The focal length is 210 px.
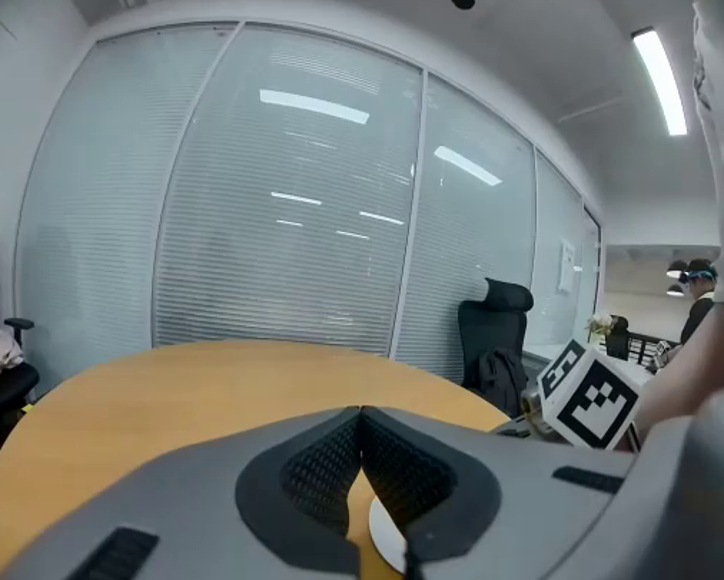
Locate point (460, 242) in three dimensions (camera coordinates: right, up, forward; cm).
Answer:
(52.6, 25.8, 109.8)

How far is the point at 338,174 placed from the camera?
877mm

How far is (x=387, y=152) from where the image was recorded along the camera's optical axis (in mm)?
938

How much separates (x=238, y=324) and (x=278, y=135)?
2.654 feet

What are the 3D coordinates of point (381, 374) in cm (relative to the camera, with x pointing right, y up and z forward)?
(6.0, -25.9, 63.1)

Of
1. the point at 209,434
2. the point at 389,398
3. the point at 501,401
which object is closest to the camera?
the point at 209,434

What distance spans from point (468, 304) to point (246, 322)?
3.436 feet

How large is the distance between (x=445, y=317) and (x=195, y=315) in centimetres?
116.8

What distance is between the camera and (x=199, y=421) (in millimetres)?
273

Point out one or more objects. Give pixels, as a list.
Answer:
- plate [388,534]

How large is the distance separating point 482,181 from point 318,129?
0.967m

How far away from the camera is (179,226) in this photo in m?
0.687

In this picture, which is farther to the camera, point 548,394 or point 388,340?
point 388,340

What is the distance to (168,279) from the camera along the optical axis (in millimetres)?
684

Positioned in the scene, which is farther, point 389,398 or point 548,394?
point 389,398

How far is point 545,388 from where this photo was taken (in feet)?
0.504

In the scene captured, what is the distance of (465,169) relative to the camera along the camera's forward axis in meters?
1.092

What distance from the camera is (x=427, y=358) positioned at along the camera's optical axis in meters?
1.076
